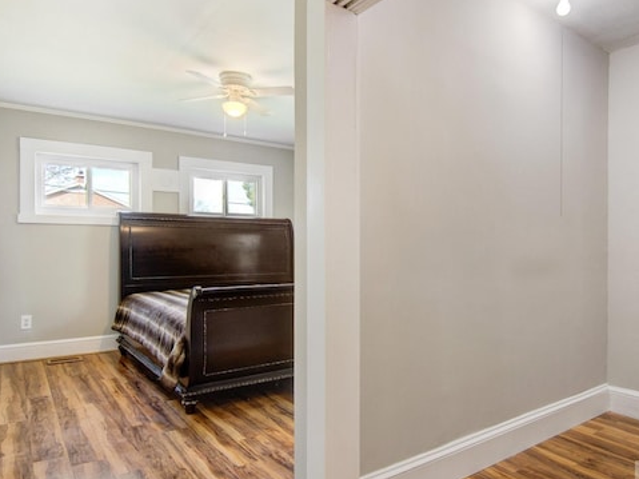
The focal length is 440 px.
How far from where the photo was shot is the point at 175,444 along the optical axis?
2.42 meters

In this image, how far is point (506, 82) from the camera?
7.27ft

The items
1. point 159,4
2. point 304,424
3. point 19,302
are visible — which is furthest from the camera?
point 19,302

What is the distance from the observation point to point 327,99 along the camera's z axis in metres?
1.47

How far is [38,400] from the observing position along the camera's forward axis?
318 centimetres

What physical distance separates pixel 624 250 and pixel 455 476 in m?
1.89

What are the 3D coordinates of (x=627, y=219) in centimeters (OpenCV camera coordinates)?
(200, -13, 274)

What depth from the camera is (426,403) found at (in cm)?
186

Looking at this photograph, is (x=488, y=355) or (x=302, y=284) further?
(x=488, y=355)

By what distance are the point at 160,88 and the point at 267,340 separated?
2.31 metres

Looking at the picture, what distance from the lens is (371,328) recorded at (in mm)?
1723

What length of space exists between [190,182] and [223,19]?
9.24 feet

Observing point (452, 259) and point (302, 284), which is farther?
point (452, 259)

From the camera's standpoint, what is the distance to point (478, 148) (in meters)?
2.08

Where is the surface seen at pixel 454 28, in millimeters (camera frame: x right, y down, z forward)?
(619, -963, 2004)

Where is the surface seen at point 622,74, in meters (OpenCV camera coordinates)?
(1.99, -1.09, 2.80)

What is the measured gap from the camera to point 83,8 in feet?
8.40

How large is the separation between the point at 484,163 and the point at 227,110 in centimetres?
219

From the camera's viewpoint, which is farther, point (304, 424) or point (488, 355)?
point (488, 355)

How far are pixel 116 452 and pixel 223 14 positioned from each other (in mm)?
2485

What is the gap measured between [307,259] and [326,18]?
2.65 ft

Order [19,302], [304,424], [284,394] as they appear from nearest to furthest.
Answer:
[304,424] < [284,394] < [19,302]

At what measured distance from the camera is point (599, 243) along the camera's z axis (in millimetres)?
2744
